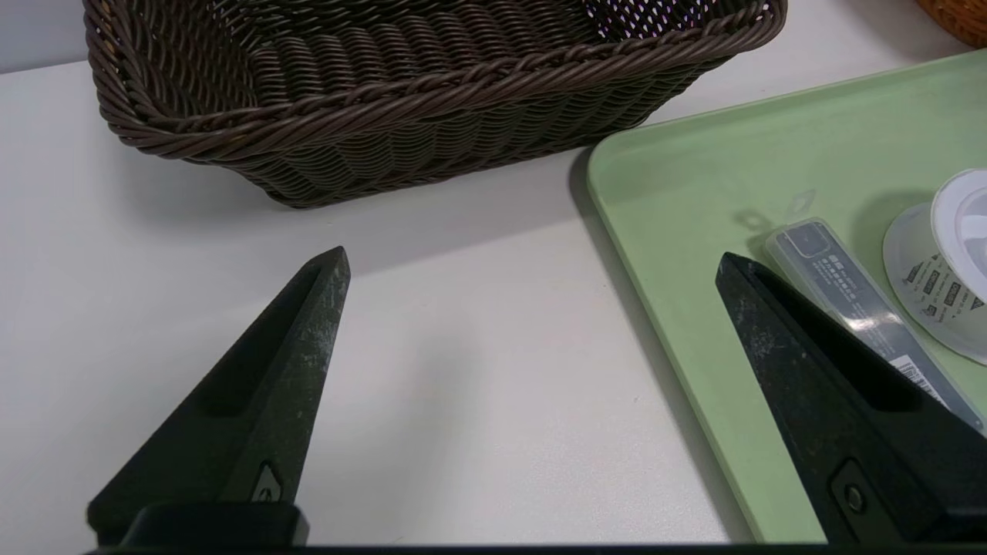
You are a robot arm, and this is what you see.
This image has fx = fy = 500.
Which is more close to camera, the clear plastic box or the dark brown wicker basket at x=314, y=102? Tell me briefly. The dark brown wicker basket, it seems.
